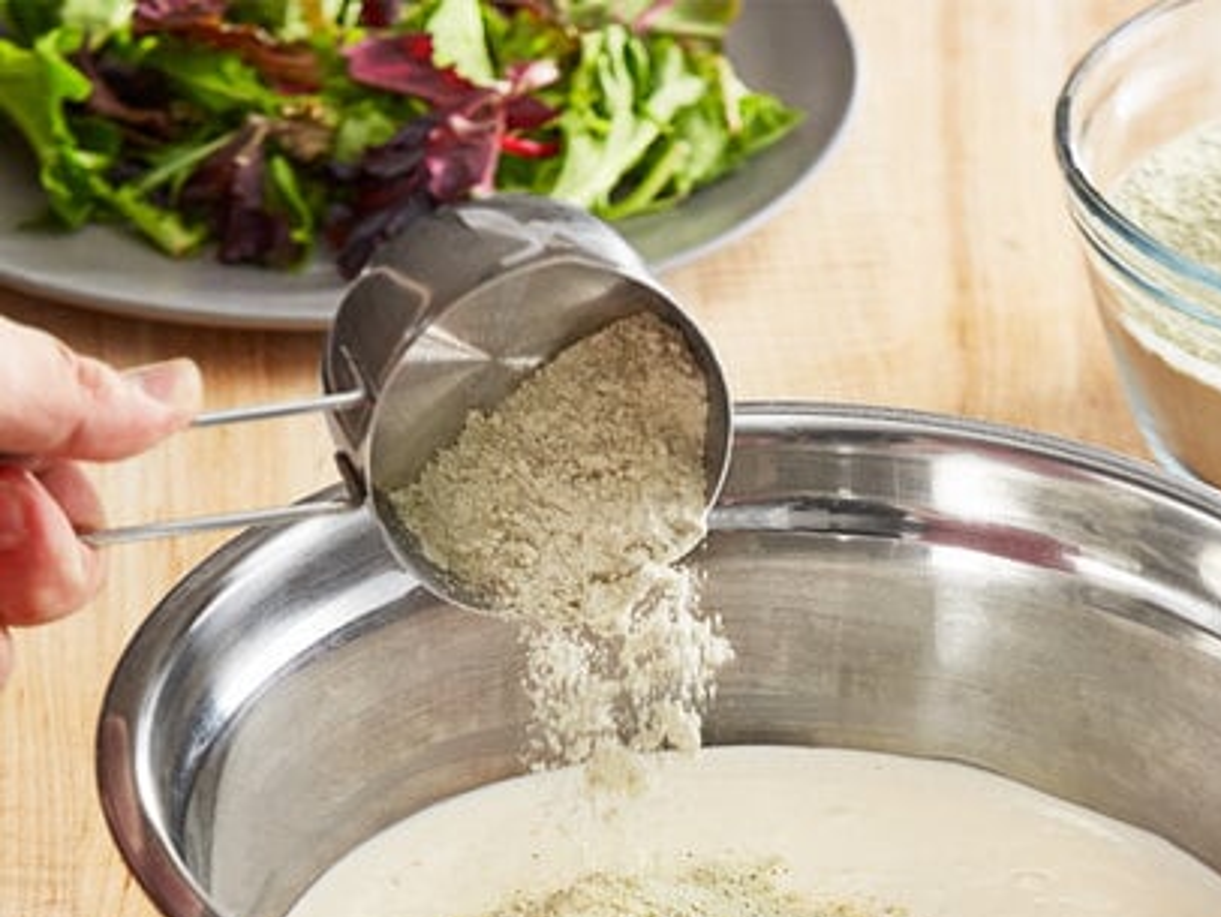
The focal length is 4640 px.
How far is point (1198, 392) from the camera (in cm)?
103.3
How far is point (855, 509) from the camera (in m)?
0.930
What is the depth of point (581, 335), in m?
0.887
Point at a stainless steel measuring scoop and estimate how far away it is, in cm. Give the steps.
Position in the image: (458, 353)
Edge pixels: (91, 539), (633, 251)
Span in the image = sqrt((633 - 91)**2 + (539 - 251)**2) = 614 px
Real span ~ 11.3 cm
Depth = focal length * real span / span in the image = 4640 * 11.3 / 614 = 85.4 cm
